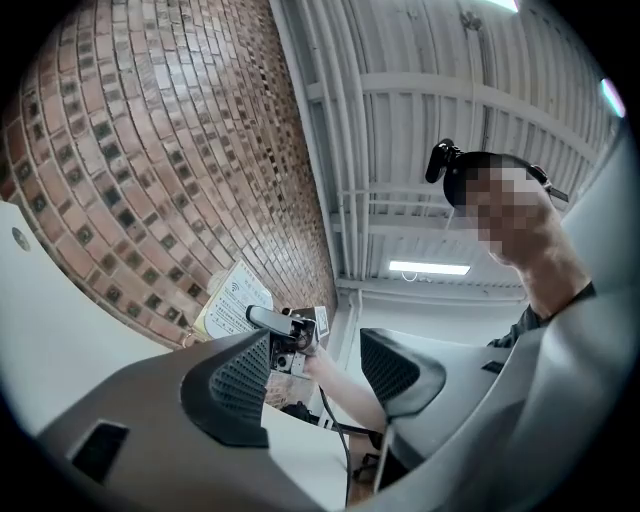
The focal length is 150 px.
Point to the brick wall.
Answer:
[151, 150]

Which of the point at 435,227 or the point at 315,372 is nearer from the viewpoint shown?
the point at 315,372

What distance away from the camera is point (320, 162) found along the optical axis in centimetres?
182.2

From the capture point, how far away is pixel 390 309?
9.479 feet

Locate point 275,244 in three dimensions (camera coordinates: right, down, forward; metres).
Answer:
(-0.269, -0.063, 0.959)

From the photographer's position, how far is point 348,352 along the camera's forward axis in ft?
7.890

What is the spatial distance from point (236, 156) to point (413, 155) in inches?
73.27

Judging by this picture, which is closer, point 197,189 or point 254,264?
point 197,189

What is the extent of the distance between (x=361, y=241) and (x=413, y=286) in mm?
1681

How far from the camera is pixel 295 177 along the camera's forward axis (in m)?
1.105

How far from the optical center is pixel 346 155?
1.297 meters

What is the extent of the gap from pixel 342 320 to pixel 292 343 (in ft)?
10.263

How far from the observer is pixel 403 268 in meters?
1.987

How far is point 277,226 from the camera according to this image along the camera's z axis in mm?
961

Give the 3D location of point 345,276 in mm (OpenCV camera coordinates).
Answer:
(573, 451, 2980)

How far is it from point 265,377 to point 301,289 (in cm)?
135.7

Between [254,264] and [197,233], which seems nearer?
[197,233]

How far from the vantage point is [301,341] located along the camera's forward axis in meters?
0.252
